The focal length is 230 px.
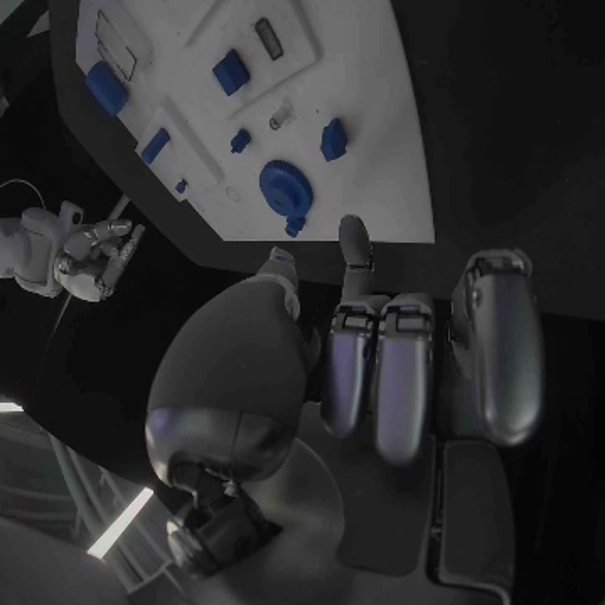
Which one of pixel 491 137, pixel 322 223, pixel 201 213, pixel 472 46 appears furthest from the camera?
pixel 201 213

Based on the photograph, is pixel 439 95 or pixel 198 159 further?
pixel 198 159

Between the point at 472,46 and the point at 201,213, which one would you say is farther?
the point at 201,213

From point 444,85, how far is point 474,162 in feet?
0.172

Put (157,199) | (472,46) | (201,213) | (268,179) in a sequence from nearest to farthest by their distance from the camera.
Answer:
(472,46), (268,179), (201,213), (157,199)

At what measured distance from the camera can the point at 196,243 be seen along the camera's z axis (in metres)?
0.558

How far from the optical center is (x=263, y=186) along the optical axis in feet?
0.739

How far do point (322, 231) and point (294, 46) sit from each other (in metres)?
0.172

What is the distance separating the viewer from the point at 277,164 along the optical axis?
0.663 feet

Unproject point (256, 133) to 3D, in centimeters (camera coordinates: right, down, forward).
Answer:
(-4.5, -12.5, 19.0)

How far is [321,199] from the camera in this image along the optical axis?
0.734 feet

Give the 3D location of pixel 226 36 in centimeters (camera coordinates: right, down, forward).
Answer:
(-5.7, -14.7, 11.2)

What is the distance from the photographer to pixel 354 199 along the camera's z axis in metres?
0.202

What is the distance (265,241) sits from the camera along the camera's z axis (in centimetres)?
36.6

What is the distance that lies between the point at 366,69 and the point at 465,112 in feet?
0.221

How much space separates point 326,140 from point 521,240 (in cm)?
18.1

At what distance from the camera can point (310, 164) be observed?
7.57 inches

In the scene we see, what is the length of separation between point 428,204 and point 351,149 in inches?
2.93

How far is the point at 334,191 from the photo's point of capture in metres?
0.205

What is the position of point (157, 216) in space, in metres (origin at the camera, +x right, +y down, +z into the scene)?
(-0.403, -0.180, 0.545)

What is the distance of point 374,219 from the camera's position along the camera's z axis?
0.686ft

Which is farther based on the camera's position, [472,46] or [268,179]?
[268,179]

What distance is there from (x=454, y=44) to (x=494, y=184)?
0.089 meters
